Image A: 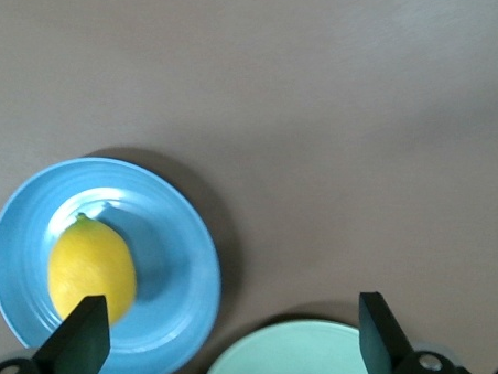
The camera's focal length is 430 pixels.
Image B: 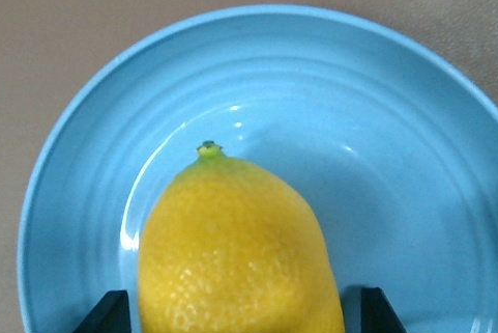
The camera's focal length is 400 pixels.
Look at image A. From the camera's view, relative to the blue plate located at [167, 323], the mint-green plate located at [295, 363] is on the right.
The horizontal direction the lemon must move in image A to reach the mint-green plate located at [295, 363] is right.
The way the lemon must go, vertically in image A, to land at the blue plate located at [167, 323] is down.
